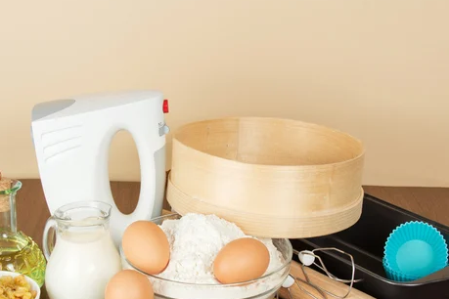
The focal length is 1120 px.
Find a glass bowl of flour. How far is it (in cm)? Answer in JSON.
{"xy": [199, 279], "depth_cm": 110.4}
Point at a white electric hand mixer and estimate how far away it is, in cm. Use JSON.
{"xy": [90, 146], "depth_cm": 122.3}
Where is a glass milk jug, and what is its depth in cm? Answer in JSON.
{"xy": [79, 256], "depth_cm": 112.9}
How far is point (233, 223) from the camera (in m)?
1.19
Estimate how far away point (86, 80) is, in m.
1.59
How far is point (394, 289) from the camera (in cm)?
114.6
